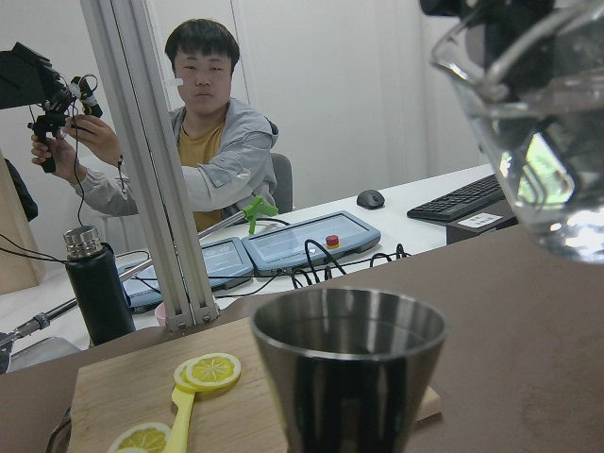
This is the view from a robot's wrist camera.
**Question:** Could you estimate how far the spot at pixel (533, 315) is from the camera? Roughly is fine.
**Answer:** Measured from the camera, the spot at pixel (533, 315) is 20 in away.

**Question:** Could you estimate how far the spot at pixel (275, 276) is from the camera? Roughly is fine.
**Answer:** Measured from the camera, the spot at pixel (275, 276) is 36 in away.

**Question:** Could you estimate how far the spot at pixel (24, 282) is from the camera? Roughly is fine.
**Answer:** Measured from the camera, the spot at pixel (24, 282) is 43 in away.

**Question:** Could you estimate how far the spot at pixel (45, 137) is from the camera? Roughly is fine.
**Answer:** Measured from the camera, the spot at pixel (45, 137) is 41 in away.

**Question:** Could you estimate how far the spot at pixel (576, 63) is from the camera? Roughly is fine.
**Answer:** Measured from the camera, the spot at pixel (576, 63) is 6 in away.

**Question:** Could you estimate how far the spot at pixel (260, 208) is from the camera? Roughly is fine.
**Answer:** Measured from the camera, the spot at pixel (260, 208) is 46 in away.

